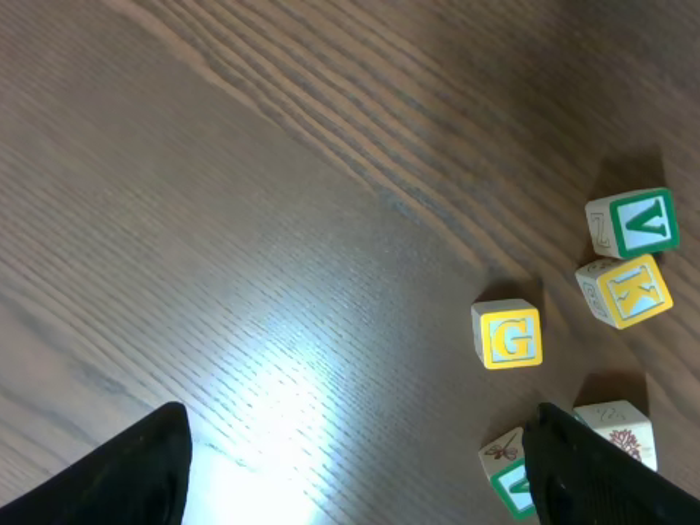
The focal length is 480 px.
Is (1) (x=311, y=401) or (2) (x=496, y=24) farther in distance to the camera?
(1) (x=311, y=401)

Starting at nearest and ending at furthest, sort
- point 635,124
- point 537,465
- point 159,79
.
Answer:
point 537,465 → point 635,124 → point 159,79

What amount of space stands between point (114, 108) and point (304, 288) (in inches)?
6.15

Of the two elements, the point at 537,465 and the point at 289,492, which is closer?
the point at 537,465

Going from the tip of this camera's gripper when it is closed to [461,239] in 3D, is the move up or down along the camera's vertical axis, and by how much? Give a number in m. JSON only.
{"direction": "up", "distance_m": 0.047}

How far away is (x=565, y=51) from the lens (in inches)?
10.14

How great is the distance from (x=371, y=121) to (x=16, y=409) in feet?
0.96

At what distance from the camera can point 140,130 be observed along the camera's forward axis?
0.28m

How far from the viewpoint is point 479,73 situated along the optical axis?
0.861ft

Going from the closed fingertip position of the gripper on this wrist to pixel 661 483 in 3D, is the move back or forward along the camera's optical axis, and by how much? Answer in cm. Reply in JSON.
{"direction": "back", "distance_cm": 3.3}

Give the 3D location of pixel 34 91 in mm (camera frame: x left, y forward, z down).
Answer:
(192, 286, -104)

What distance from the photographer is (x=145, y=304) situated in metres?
0.29

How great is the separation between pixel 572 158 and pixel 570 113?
0.081 ft

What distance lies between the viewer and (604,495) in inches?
2.61

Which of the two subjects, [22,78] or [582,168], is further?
[22,78]

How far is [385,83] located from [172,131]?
128 millimetres

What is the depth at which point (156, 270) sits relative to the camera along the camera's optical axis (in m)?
0.29

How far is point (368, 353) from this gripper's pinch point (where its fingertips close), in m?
0.19

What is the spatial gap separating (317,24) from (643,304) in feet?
0.76

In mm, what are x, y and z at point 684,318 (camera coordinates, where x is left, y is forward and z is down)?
(-190, 265, 32)

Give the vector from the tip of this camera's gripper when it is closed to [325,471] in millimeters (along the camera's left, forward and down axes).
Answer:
(15, 198, 96)

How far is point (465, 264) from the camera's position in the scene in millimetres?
273

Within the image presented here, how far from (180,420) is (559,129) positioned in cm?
24.9

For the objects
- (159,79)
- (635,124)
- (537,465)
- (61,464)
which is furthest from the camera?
(61,464)

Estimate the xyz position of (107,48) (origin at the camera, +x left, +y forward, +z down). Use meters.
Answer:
(0.144, 0.280, -0.127)

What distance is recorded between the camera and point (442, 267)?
0.27m

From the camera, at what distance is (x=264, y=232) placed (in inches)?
11.09
